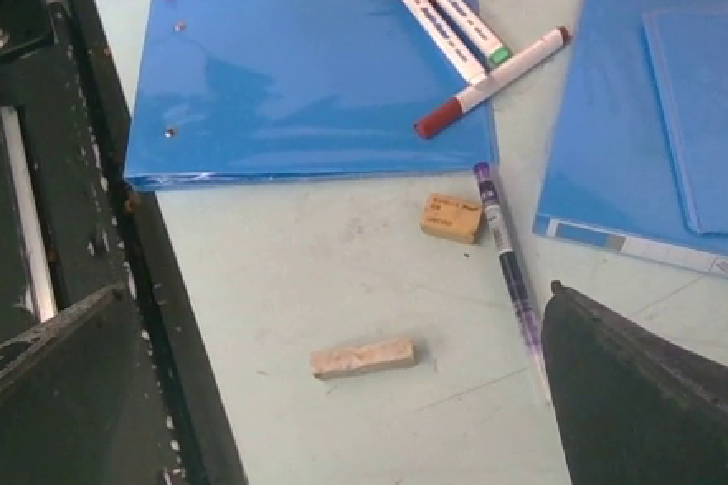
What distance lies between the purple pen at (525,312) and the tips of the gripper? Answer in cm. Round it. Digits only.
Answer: 25
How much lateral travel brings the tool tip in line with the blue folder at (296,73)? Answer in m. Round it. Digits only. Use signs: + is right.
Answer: -0.03
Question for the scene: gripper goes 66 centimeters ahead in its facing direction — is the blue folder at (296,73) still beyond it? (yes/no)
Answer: No.
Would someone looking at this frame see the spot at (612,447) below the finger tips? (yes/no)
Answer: Yes.
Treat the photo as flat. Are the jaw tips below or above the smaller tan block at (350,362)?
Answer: Above.
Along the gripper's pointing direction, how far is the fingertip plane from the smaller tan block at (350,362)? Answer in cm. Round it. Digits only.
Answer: 10
